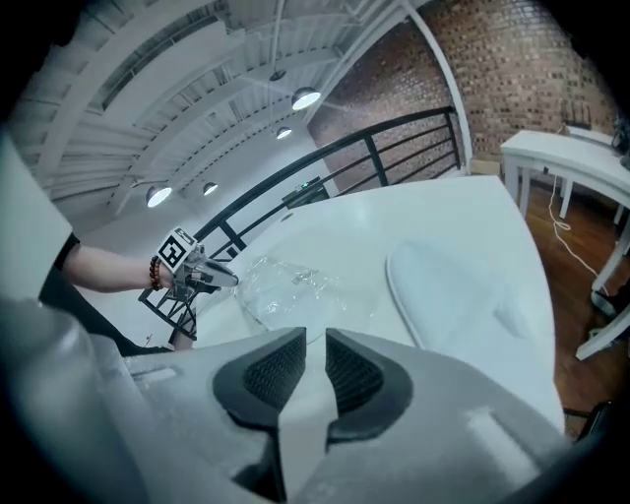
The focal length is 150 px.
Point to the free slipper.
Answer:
[463,290]

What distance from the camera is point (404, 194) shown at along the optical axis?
0.305 metres

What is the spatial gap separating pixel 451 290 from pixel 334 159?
577.1 cm

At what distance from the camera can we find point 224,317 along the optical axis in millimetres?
283

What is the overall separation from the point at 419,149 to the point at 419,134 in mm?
1164

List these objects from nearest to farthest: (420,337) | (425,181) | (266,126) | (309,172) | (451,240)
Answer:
(420,337) < (451,240) < (425,181) < (266,126) < (309,172)

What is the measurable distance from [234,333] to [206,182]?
6.219 m

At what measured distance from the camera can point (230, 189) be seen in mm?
4762

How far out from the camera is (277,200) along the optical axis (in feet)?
17.814

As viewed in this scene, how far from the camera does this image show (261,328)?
0.690 ft

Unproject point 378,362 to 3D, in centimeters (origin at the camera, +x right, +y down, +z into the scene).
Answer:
(3.2, 5.6, 6.3)

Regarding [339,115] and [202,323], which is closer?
[202,323]

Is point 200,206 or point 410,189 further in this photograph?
point 200,206

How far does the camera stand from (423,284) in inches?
5.56

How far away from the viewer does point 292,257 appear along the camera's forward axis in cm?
33.9

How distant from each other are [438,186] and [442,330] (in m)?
0.311

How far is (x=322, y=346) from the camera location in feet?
0.483

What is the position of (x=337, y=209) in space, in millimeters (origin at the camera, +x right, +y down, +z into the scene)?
(64, -133, 430)
